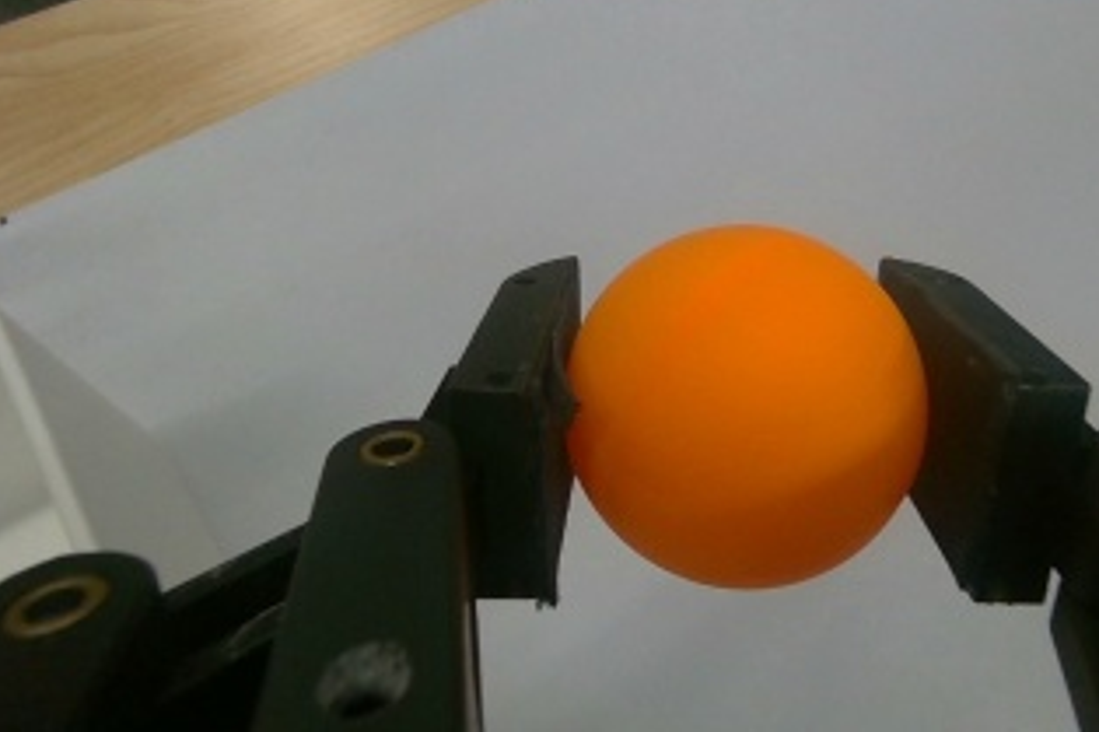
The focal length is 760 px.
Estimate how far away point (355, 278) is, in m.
0.254
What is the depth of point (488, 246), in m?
0.264
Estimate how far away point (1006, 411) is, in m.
0.075
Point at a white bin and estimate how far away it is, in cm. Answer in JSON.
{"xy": [8, 485], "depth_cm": 19.6}
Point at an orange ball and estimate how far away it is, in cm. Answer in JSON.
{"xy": [747, 373], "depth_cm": 8.1}
